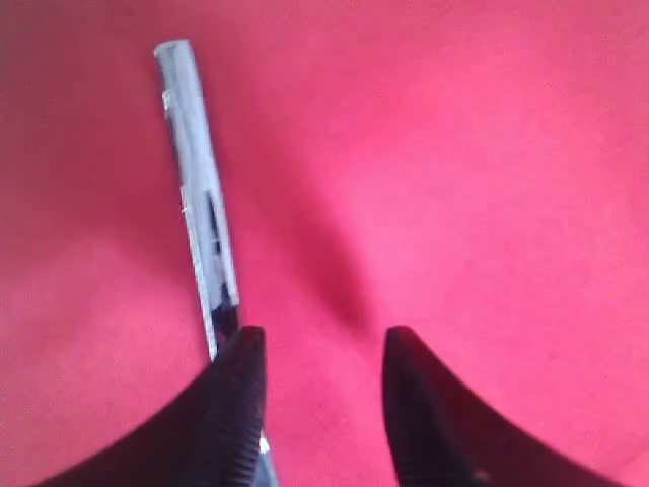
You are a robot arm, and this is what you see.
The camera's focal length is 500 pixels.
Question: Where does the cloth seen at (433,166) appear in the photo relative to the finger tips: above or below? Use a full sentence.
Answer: In the photo, the cloth seen at (433,166) is above the finger tips.

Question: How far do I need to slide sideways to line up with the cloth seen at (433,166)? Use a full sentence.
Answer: Taken left-right from the claw, the cloth seen at (433,166) is located 2.7 cm right.

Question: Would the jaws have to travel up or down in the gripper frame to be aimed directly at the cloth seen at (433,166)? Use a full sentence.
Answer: For pointing at the cloth seen at (433,166), the required vertical shift in the gripper's own frame is up.

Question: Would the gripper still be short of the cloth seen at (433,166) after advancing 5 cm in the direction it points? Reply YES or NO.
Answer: NO

